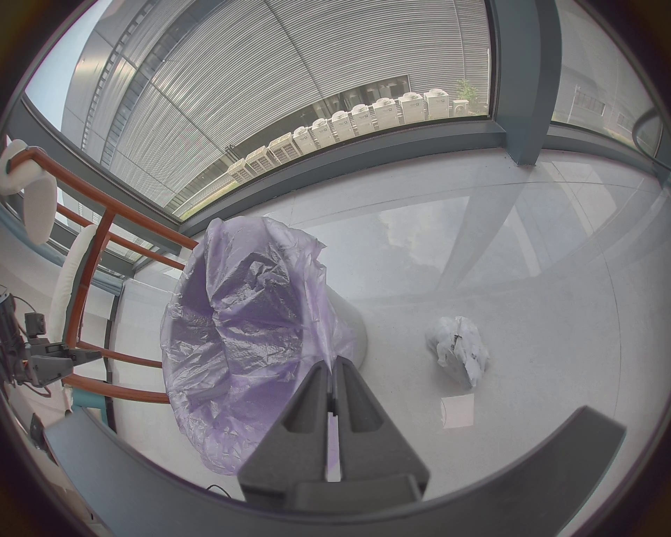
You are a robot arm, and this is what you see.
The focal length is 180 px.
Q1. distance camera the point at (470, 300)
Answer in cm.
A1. It's roughly 26.4cm from the lens.

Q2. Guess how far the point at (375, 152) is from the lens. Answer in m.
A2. It's 0.408m away.

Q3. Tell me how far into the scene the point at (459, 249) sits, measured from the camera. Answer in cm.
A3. 29.9cm.

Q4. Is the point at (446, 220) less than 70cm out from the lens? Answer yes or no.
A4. Yes

